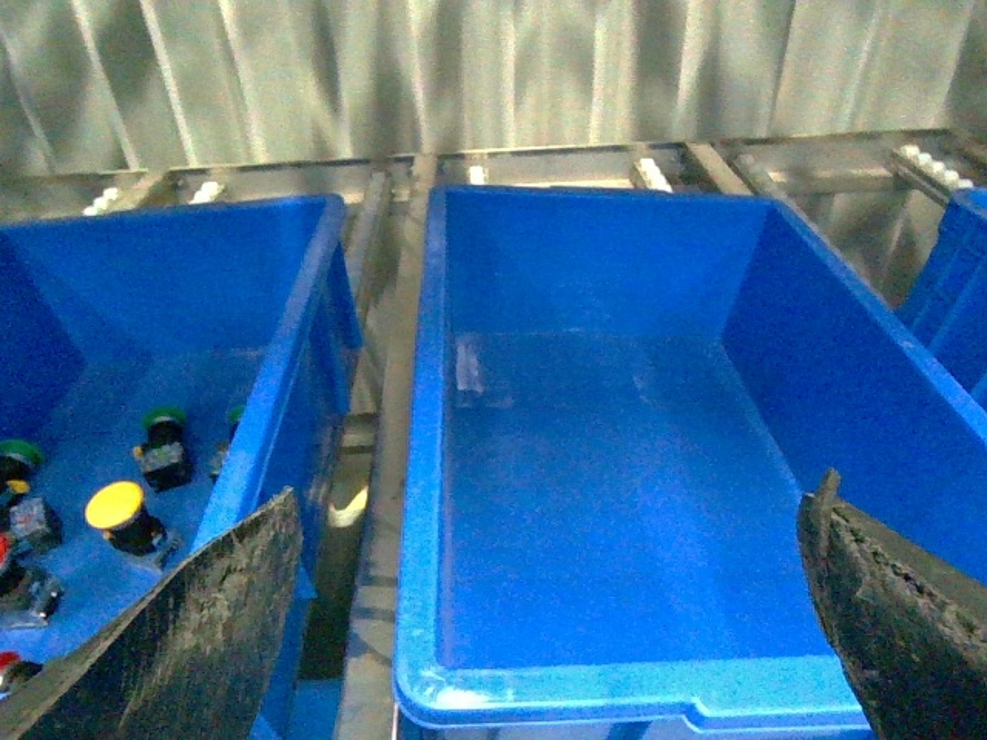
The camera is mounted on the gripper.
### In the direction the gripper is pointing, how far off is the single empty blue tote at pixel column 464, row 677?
0.066 metres

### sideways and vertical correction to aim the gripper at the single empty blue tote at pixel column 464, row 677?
0.019 metres to the left; 0.141 metres down

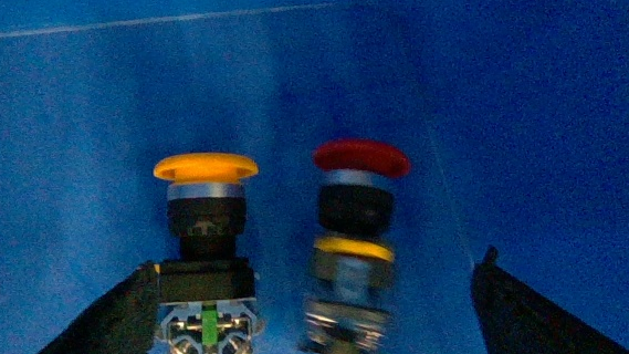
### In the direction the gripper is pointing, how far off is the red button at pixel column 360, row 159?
0.080 metres

